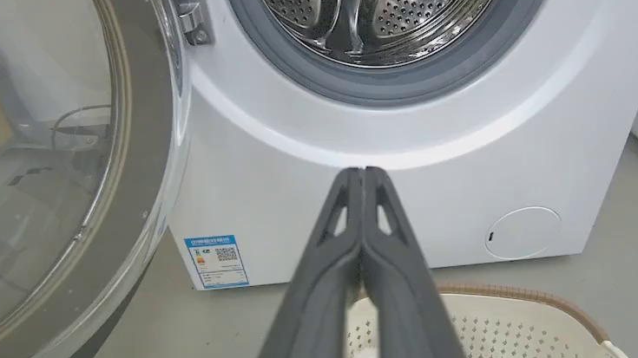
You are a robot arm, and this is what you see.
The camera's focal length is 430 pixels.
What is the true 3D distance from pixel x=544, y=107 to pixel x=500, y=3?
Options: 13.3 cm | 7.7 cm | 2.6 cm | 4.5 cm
13.3 cm

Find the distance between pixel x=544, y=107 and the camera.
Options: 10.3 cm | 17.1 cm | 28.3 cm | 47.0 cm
47.0 cm

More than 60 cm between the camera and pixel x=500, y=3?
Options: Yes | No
No

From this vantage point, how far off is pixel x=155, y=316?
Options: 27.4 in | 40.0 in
27.4 in

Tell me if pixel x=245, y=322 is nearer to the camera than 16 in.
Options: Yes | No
No

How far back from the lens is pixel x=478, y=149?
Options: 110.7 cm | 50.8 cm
50.8 cm

